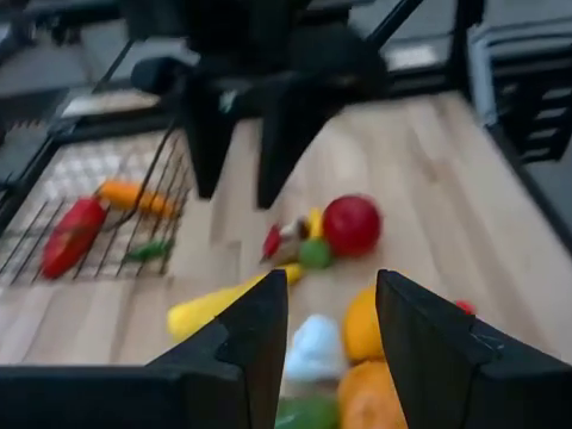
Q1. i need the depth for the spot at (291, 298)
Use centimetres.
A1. 41.8

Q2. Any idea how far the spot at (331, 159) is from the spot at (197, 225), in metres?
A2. 0.218

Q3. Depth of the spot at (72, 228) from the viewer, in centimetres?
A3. 50.5

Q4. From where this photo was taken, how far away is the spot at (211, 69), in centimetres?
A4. 25.6

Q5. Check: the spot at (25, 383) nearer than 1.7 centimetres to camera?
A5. no

